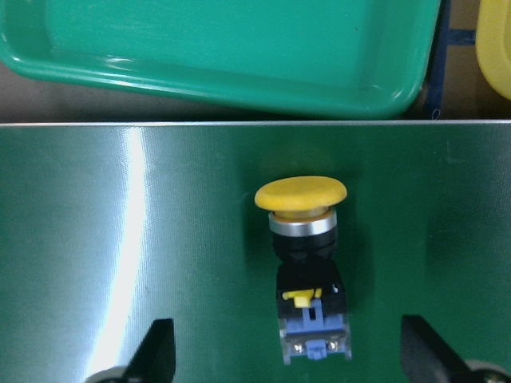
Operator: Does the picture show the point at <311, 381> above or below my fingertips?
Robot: Below
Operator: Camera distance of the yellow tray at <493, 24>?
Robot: 0.193 meters
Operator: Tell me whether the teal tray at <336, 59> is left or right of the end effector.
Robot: Right
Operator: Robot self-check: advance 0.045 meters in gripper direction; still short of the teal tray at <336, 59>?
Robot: Yes
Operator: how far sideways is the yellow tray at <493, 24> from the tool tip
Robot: Right 0.112 meters
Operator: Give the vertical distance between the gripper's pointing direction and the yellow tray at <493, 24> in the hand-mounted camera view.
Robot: Up 0.141 meters
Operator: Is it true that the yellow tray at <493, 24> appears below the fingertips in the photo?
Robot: No
